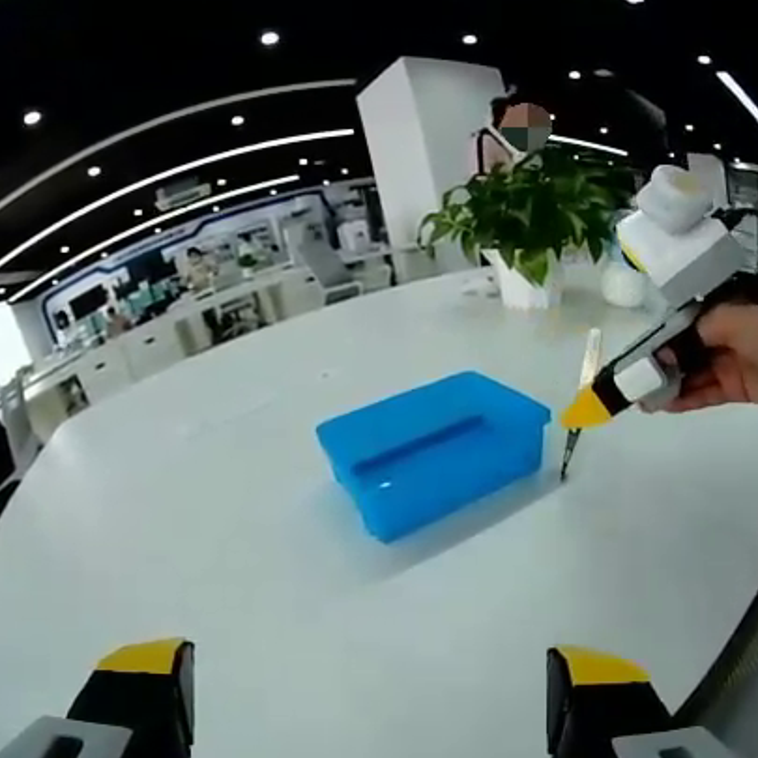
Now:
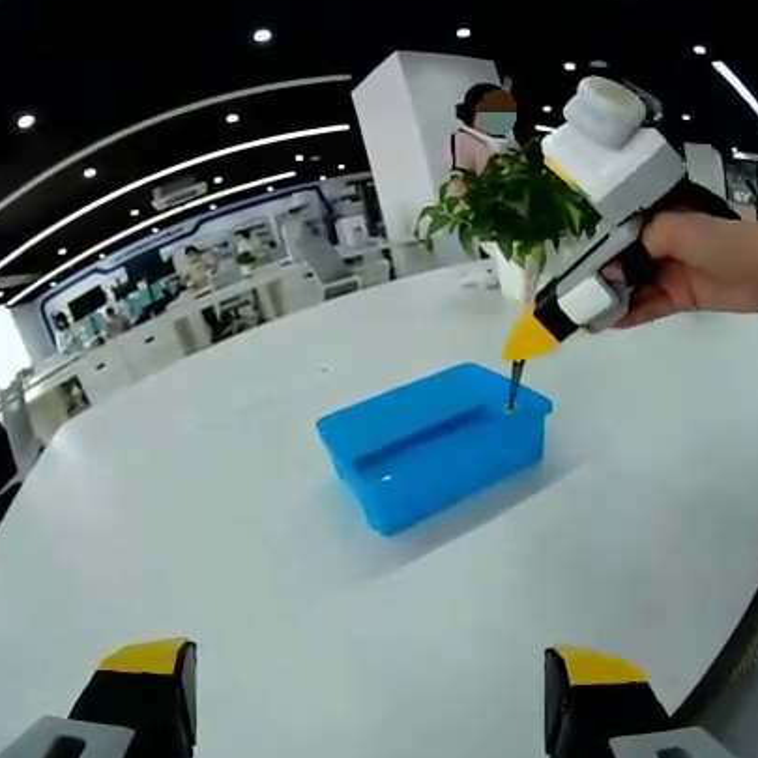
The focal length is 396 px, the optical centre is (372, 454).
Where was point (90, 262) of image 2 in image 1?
[92, 261]
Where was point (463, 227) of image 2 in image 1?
[465, 234]
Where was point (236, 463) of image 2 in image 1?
[236, 466]
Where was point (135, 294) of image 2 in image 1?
[136, 294]
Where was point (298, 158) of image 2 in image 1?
[302, 161]
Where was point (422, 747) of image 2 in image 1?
[419, 751]
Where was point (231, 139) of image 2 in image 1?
[235, 141]
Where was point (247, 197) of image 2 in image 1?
[250, 199]
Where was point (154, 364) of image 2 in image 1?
[154, 364]
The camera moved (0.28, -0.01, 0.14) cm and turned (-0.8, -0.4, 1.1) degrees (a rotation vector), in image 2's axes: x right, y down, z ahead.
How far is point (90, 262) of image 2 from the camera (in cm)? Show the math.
Same point in image 1: (92, 261)
Lens distortion: too large to triangulate
Depth ~ 391.1 cm
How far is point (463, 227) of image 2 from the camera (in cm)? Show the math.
Same point in image 1: (465, 234)
Lens distortion: too large to triangulate
Depth ~ 68.6 cm
